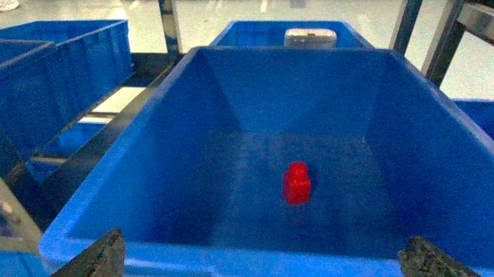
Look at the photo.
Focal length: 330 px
> Robot self-check: advance 0.6 meters in gripper direction; still short of the red block? Yes or no?
no
> Could you work out how far sideways the hand needs to shift to line up with the red block?
right 0.077 meters
